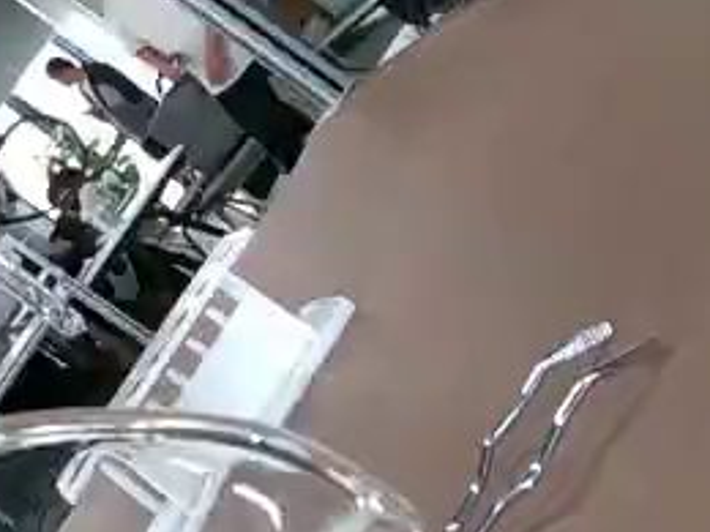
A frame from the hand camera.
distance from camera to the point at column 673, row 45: 0.582 meters
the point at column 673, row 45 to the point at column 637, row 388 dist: 0.244 meters
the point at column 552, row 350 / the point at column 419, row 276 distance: 0.229 meters
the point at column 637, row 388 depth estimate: 0.409 meters
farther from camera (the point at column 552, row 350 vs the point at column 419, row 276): the point at column 419, row 276
